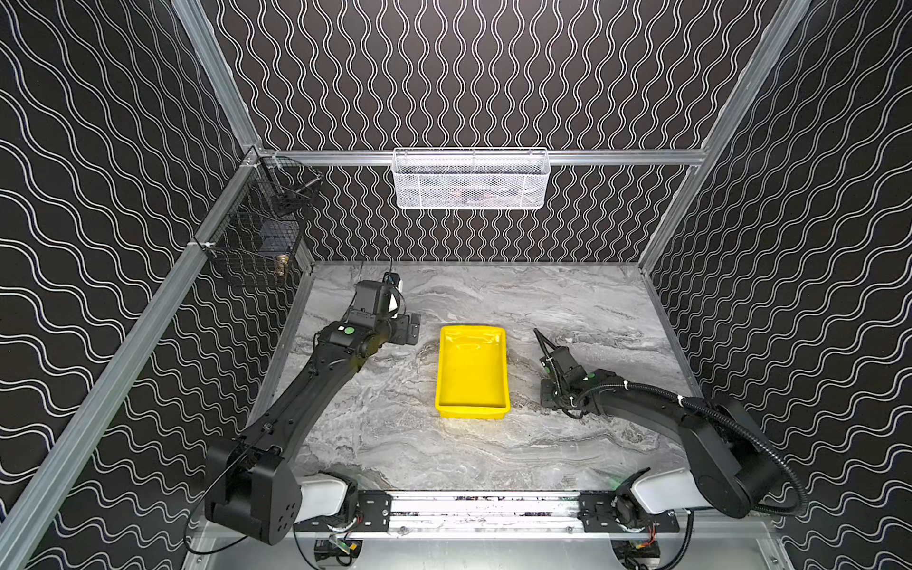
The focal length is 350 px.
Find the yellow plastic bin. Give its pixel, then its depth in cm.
(473, 382), 93.0 cm
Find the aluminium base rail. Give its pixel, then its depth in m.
(536, 512), 0.774 m
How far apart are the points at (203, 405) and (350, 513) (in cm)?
39.9
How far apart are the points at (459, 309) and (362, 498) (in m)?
0.566
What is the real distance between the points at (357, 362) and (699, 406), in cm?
50.1
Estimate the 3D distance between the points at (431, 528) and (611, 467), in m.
0.430
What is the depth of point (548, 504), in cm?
77.9
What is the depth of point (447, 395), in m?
0.929
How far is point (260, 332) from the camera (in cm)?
98.1
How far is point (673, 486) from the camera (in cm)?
55.5
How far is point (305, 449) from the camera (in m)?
0.850
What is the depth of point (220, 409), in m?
0.819
